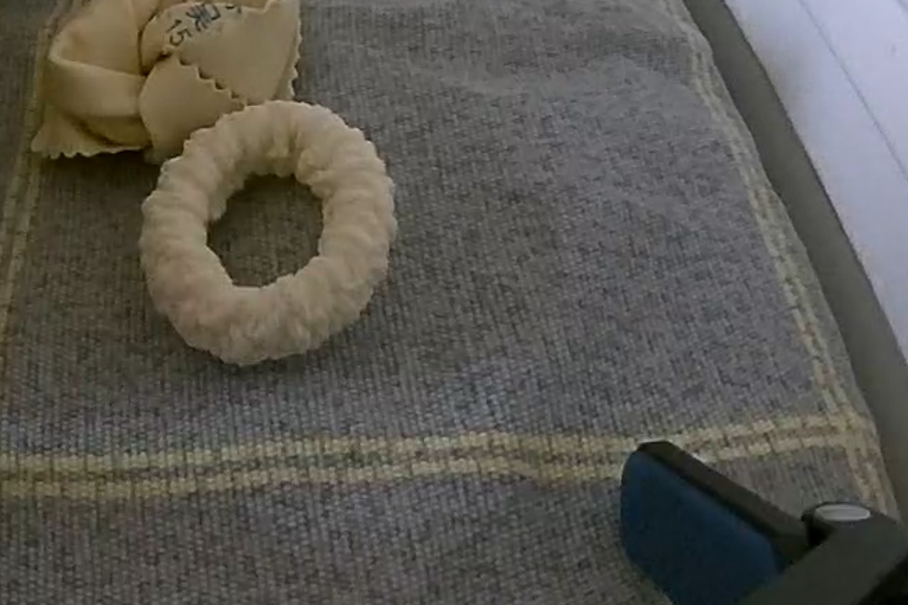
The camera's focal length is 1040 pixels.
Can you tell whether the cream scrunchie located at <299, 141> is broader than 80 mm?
No
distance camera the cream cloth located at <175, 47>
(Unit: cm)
The cream cloth located at <175, 47> has a depth from the camera of 18.0 cm.
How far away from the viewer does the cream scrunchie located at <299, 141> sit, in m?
From the viewpoint of this photo, the cream scrunchie located at <299, 141> is 0.175 m away.
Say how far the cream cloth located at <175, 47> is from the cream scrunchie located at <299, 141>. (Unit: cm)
A string stretched from the cream cloth located at <175, 47> to the cream scrunchie located at <299, 141> would measure 2.8 cm.
